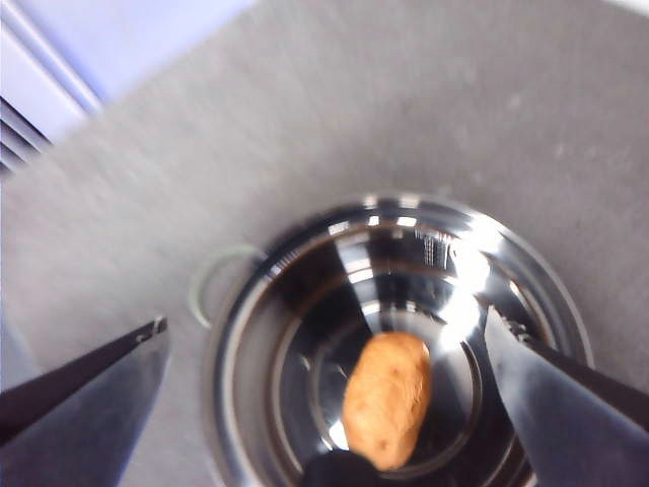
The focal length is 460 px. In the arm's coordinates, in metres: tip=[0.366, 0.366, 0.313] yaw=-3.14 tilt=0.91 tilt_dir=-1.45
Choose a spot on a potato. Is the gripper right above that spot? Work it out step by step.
Potato: at (386, 401)
Going straight down, the gripper lands at: (372, 429)
Gap right in the image ≈ 0.009 m
Gap up in the image ≈ 0.017 m
Image right, in the arm's axes = (cos(yaw), sin(yaw)) = (cos(-3.14), sin(-3.14)) = (-1.000, -0.002)
Image up, in the arm's axes = (-sin(yaw), cos(yaw)) = (0.002, -1.000)
Move = gap right × image right + gap up × image up = 0.009 × (-1.000, -0.002) + 0.017 × (0.002, -1.000) = (-0.009, -0.017) m
New position = tip + move = (0.366, 0.366) + (-0.009, -0.017) = (0.357, 0.349) m
Distance to move = √((-0.009)² + (-0.017)²) = 0.019 m
Lined up (within 0.02 m)? 0.019 < 0.02, so yes
